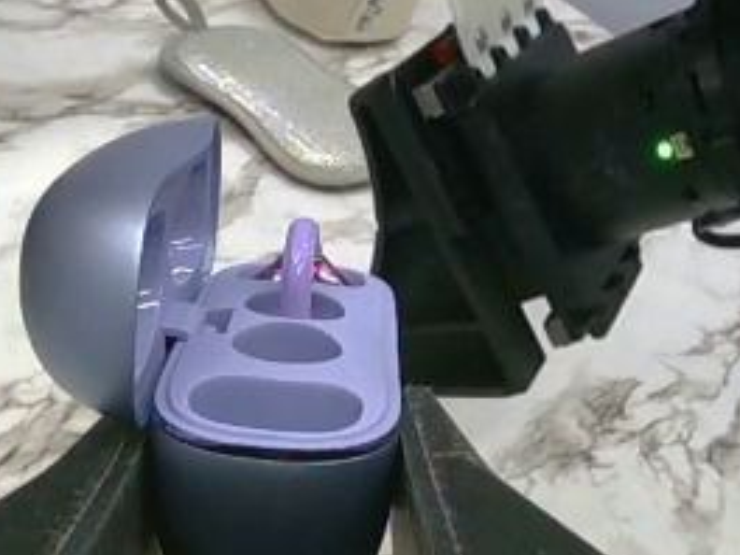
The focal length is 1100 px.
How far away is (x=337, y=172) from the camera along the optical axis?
0.57 m

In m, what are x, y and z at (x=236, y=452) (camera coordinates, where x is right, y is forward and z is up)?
(-0.014, 0.111, -0.018)

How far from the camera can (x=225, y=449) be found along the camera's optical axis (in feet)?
0.36

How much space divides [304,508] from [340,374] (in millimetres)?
19

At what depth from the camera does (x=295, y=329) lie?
0.449 ft

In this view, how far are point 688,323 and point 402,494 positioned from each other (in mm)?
490

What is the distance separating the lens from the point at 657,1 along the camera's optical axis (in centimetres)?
85.6

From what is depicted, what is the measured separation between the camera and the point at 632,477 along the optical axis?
48.0cm

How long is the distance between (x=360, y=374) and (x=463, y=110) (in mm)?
181

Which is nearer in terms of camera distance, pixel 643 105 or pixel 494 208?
pixel 643 105

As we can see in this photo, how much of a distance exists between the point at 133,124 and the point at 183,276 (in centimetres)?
45.0

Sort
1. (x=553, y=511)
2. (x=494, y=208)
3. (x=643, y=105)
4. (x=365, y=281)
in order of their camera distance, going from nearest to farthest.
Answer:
(x=365, y=281), (x=643, y=105), (x=494, y=208), (x=553, y=511)

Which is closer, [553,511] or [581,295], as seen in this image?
[581,295]

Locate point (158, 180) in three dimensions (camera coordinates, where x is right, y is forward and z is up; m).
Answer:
(-0.023, 0.120, 0.011)

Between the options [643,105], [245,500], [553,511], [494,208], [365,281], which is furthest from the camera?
[553,511]

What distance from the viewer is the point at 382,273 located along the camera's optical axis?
1.102ft

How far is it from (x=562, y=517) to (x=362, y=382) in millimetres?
348

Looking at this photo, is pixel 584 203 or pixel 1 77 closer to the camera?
pixel 584 203

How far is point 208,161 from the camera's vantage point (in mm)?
143

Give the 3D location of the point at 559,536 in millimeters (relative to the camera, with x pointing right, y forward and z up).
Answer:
(16, 94, -22)

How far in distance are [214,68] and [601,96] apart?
1.151 feet

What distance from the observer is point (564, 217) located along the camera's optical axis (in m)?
0.31

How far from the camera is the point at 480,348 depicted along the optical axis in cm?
33.4
